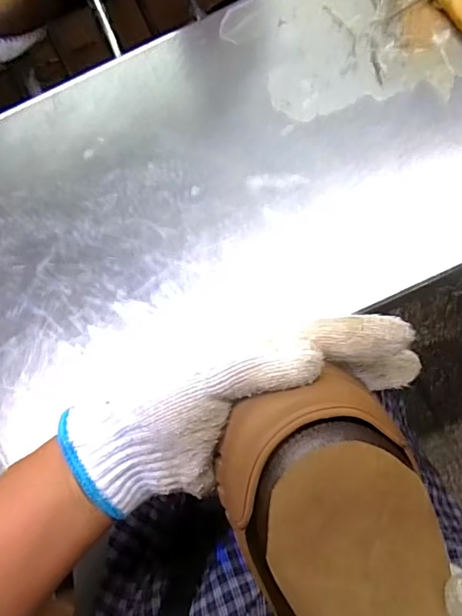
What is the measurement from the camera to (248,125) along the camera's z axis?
14.37 inches

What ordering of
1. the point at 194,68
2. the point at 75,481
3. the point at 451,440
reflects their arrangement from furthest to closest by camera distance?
the point at 451,440 → the point at 194,68 → the point at 75,481

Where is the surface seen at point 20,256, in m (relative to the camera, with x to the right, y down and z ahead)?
(-0.143, -0.031, 0.371)

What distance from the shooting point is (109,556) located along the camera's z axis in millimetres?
419

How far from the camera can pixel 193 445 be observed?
9.68 inches

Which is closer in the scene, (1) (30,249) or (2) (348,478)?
(2) (348,478)

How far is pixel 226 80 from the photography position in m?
0.374

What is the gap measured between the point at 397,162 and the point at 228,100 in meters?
0.126

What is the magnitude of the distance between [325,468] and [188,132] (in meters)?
0.255

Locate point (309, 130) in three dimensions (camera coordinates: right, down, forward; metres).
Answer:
(0.057, -0.118, 0.354)

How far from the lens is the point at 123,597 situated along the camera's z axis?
15.96 inches

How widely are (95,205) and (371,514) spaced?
277 mm

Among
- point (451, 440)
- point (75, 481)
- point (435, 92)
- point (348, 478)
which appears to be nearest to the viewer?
point (348, 478)

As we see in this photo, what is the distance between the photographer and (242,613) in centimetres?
36.0

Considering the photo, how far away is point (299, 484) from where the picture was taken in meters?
0.227

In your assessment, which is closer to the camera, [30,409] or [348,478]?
[348,478]

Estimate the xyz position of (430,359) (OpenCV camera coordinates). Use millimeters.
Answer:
(429, 114, 985)

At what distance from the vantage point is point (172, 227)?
1.169ft

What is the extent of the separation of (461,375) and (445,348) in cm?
6.7

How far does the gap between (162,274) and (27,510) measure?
169 millimetres

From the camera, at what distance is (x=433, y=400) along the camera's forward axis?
0.962 meters

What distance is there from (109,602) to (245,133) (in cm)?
39.4

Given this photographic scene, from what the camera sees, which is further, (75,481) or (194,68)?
(194,68)
